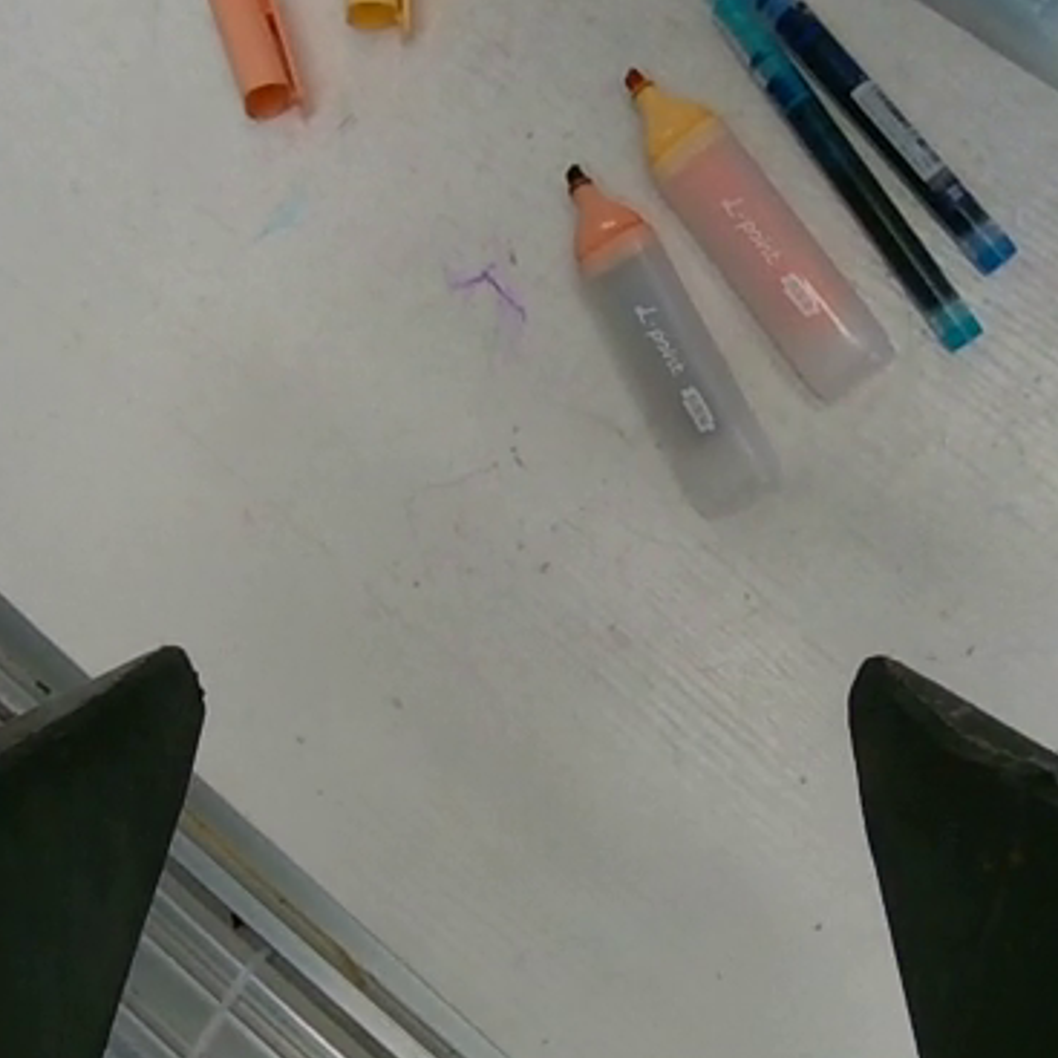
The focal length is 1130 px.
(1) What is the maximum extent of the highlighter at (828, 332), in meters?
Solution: 0.104
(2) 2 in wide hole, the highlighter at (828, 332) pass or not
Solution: yes
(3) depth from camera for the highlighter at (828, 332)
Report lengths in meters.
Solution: 0.290
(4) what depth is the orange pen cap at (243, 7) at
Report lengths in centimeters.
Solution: 32.1
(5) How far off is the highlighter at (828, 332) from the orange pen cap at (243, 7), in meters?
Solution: 0.191
